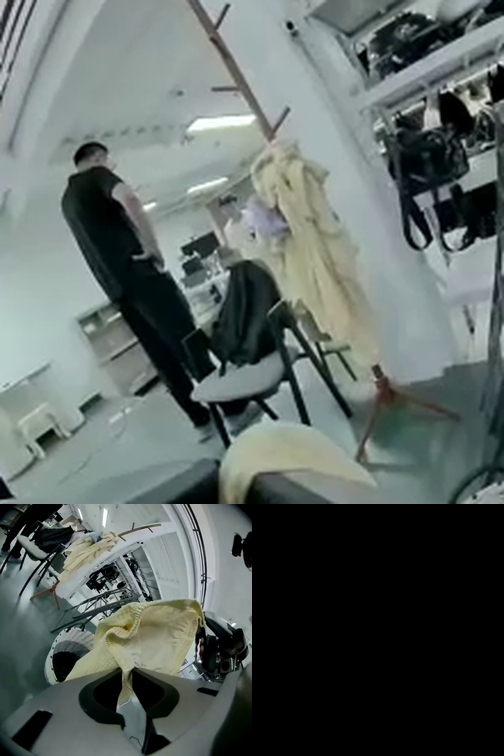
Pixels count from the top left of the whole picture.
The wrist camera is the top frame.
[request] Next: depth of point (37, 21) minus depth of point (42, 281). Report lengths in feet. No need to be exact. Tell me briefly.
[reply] Approximately -6 feet.
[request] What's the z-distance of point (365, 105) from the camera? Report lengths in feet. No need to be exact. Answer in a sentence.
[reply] Point (365, 105) sits about 4 feet away.
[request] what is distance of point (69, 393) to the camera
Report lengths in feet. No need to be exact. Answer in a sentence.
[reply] It's about 11 feet away.
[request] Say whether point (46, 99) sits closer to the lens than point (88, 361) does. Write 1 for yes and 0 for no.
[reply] 1
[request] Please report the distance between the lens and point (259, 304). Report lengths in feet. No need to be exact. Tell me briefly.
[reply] Approximately 4 feet.
